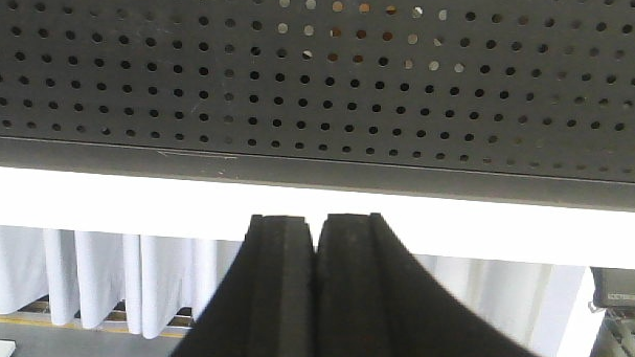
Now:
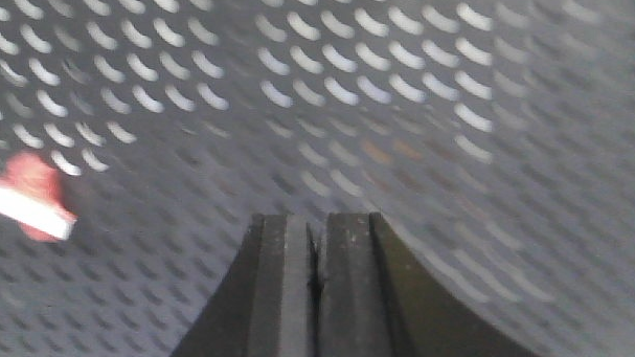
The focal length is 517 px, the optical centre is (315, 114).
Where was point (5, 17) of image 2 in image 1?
out of view
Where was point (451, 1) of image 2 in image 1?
out of view
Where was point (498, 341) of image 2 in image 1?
on the gripper
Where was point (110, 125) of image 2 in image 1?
out of view
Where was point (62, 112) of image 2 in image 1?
out of view
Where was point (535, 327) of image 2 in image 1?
[454, 74]
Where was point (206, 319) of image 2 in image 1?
on the gripper
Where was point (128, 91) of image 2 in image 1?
out of view
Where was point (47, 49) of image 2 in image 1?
out of view
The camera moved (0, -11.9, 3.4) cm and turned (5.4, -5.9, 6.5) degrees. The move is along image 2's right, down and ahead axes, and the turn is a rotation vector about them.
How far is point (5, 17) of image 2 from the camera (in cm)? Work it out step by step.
In image 1: out of view, so can't triangulate
Depth ≈ 24.6 cm
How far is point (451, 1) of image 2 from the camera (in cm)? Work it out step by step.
In image 1: out of view, so can't triangulate
Depth ≈ 23.1 cm
